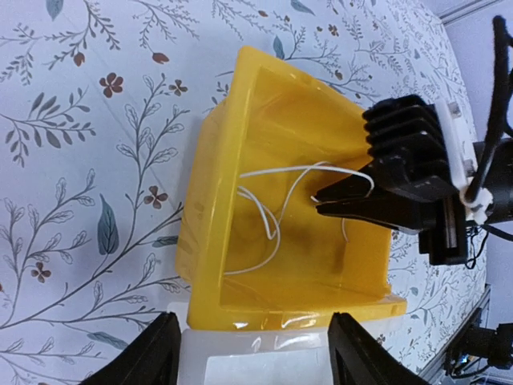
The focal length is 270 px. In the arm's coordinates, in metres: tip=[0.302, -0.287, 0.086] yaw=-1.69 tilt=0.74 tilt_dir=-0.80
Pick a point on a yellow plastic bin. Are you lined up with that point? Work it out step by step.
Yellow plastic bin: pixel (280, 118)
Spot straight below the gripper: (246, 321)
Error right in the picture ≈ 0.048 m
Error up in the picture ≈ 0.105 m
Picture right, in the arm's axes = (cos(yaw), sin(yaw)) = (cos(-1.69), sin(-1.69)) = (-0.119, -0.993)
Picture up, in the arm's axes = (-sin(yaw), cos(yaw)) = (0.993, -0.119)
Move = error right * picture right + error up * picture up = 0.048 * (-0.119, -0.993) + 0.105 * (0.993, -0.119) = (0.099, -0.060) m
New position = tip + move = (0.302, -0.287) + (0.099, -0.060) = (0.401, -0.347) m
Length of the move = sqrt(0.099^2 + (-0.060)^2) = 0.116 m
Lined up (within 0.02 m)? 0.116 >= 0.02, so no
